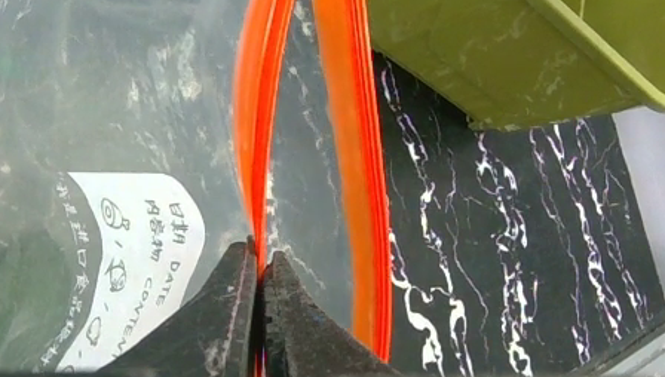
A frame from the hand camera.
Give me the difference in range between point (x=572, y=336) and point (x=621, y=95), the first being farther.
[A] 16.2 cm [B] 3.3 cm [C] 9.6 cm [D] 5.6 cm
[A]
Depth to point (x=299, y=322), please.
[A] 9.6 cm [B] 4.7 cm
[A]
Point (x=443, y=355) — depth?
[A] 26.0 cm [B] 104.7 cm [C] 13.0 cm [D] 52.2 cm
[D]
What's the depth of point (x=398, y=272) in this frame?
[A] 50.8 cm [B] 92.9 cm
[A]
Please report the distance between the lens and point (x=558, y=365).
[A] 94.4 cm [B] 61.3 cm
[B]
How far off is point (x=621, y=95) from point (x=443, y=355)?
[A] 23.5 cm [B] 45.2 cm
[A]
